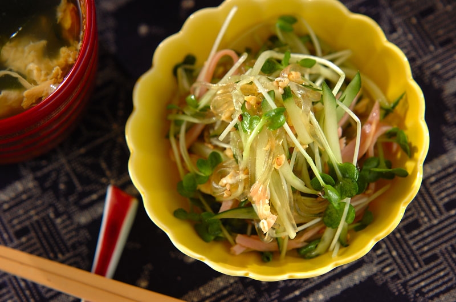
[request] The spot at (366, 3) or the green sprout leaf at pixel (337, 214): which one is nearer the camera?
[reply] The green sprout leaf at pixel (337, 214), it seems.
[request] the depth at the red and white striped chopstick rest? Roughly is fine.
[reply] The camera is 31 cm from the red and white striped chopstick rest.
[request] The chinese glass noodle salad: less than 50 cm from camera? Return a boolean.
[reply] True
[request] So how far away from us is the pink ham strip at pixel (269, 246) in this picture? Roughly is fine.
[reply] 29 cm from the camera.
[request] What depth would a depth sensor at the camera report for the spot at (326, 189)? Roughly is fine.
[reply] That's 27 cm.
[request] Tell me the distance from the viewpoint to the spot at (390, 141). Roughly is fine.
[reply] Around 29 cm.
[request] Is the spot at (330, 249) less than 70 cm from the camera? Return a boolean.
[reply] True
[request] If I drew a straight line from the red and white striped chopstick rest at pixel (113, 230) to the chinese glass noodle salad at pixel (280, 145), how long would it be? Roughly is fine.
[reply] approx 10 cm
